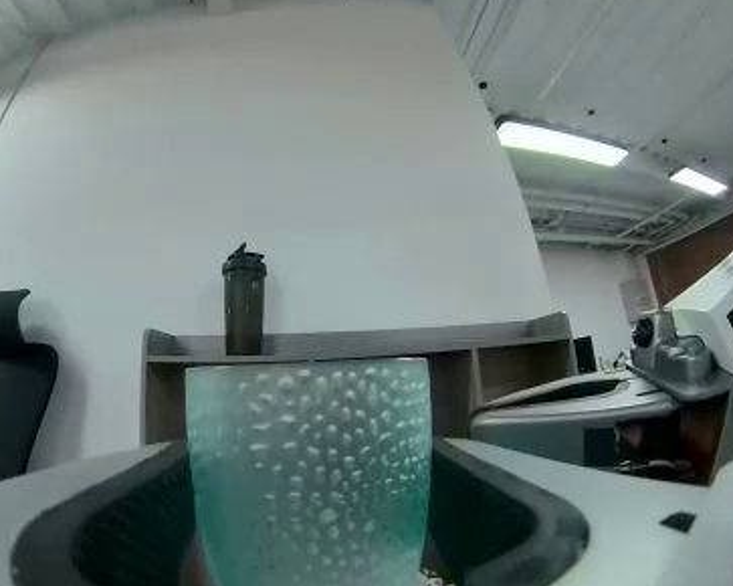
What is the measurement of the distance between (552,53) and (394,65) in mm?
1317

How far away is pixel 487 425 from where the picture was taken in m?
0.16

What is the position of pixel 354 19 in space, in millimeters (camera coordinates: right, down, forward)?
(-3, -1141, 1029)

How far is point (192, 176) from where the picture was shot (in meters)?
0.70

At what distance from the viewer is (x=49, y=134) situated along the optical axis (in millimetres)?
648

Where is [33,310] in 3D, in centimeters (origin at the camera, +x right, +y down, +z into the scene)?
(-86.3, 4.5, 51.2)

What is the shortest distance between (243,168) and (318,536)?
835 mm

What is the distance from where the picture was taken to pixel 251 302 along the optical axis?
538 mm

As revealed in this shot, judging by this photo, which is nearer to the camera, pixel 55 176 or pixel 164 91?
pixel 55 176

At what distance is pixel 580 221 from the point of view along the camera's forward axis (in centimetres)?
352.9

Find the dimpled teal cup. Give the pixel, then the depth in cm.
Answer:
(307, 516), 6.6 cm

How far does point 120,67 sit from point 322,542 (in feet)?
4.90

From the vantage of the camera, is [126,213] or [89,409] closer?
[89,409]

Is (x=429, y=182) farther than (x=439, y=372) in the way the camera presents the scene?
Yes

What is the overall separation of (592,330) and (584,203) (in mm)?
1784

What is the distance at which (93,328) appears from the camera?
545 millimetres

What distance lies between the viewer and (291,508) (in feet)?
0.21

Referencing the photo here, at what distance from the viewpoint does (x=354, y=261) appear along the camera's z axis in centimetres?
71.5
